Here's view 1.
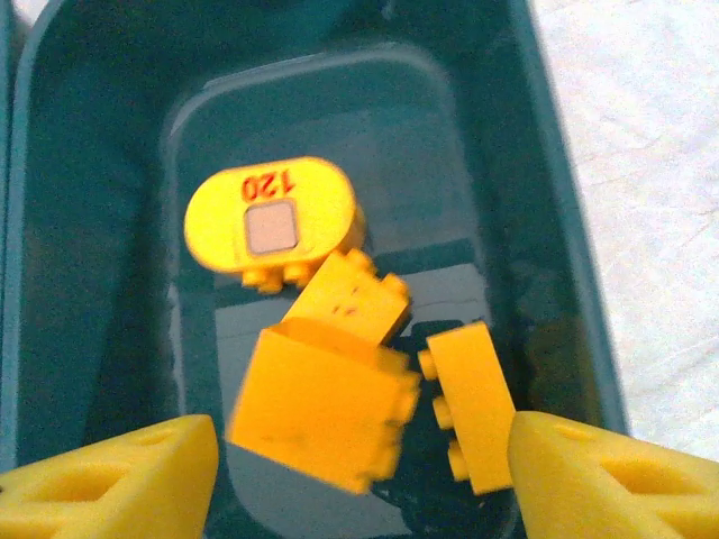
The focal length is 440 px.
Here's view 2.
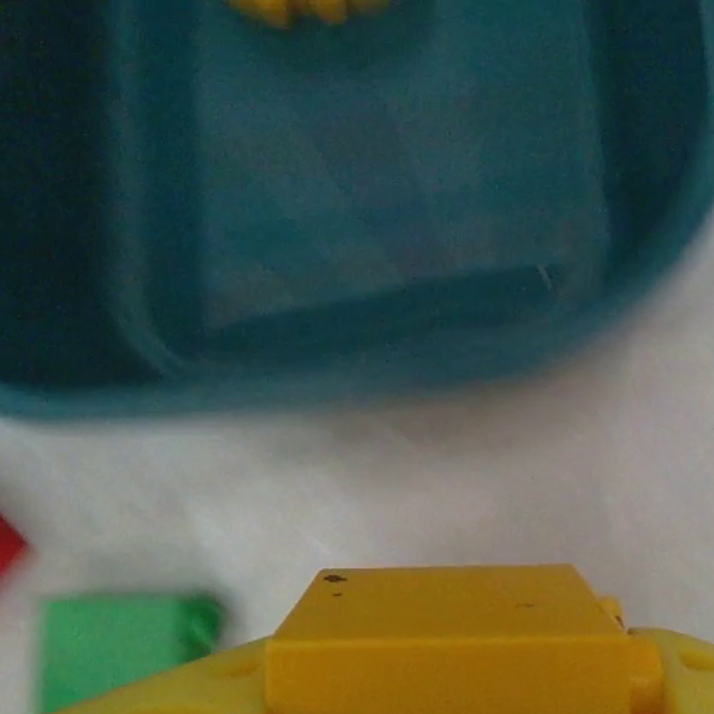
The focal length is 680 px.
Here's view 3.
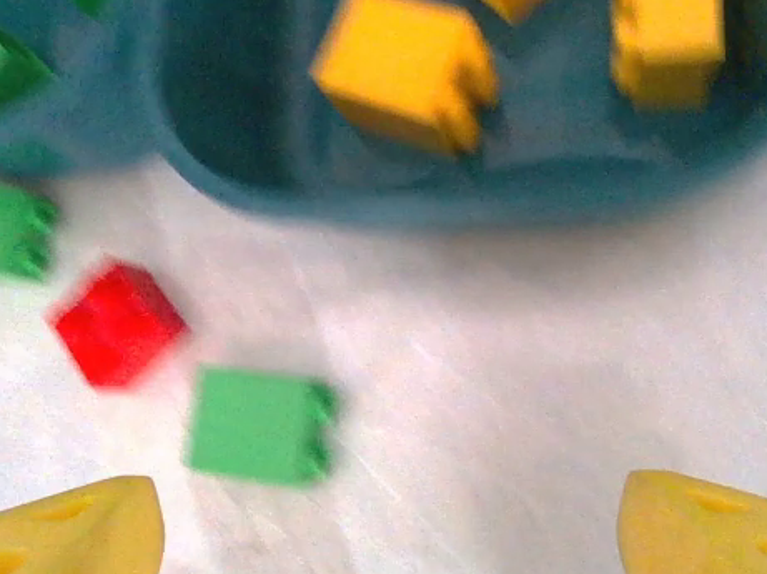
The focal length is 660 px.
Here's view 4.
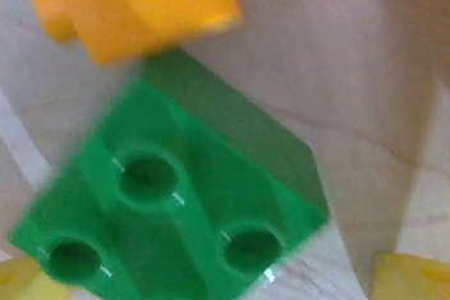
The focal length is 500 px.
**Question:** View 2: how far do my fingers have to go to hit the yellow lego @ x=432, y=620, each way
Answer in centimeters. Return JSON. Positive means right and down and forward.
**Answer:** {"right_cm": -0.4, "down_cm": -1.8, "forward_cm": -1.0}

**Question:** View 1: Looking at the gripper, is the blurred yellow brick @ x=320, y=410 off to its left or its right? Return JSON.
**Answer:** {"answer": "left"}

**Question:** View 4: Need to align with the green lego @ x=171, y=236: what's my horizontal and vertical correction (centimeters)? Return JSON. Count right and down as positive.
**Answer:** {"right_cm": -0.6, "down_cm": -2.6}

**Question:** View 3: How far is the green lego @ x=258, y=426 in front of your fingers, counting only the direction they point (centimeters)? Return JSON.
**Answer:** {"answer_cm": 8.4}

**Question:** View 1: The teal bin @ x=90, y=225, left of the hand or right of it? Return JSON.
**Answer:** {"answer": "left"}

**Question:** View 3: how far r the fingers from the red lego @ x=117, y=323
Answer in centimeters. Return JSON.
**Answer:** {"answer_cm": 14.4}

